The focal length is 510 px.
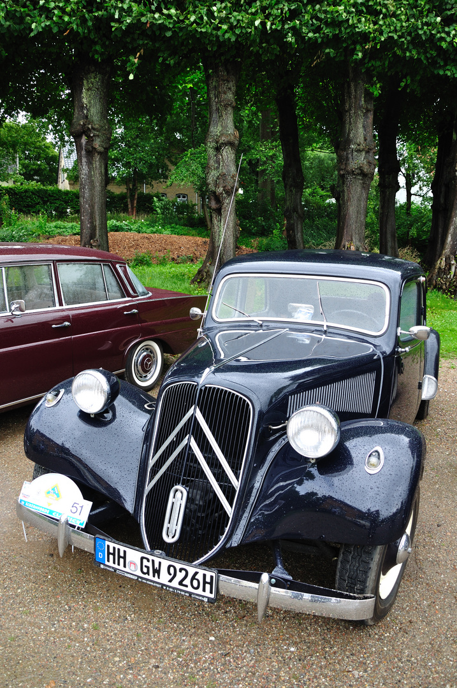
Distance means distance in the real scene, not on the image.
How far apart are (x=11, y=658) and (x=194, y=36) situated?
31.3ft

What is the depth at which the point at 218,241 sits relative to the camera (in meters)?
10.5

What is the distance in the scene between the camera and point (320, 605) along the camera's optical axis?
92.0 inches

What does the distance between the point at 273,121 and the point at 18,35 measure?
19.9 metres

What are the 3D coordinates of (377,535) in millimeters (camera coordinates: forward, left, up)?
(2414, -701, -901)

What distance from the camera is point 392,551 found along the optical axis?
103 inches

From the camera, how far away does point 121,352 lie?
19.7ft

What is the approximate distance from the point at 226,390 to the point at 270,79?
13162mm

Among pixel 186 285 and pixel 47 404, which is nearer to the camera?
pixel 47 404

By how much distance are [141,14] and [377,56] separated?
4.47 m

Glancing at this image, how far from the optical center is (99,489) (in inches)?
118

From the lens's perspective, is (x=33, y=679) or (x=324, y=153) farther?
(x=324, y=153)

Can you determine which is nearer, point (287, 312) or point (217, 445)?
point (217, 445)

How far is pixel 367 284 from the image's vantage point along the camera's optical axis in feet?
12.7

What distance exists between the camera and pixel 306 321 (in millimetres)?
3797

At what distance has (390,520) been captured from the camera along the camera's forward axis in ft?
7.96

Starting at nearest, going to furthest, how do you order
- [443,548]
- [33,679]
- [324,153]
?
[33,679], [443,548], [324,153]

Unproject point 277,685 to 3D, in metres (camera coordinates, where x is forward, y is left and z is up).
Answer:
(2.35, -0.22, -1.56)

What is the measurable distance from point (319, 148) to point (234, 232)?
23.4 meters

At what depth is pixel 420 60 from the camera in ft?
33.5

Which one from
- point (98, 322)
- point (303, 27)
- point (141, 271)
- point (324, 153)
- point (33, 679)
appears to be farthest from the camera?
point (324, 153)

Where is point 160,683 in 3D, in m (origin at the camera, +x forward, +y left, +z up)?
(2.34, 0.31, -1.55)

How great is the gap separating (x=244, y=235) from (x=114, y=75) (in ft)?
49.7
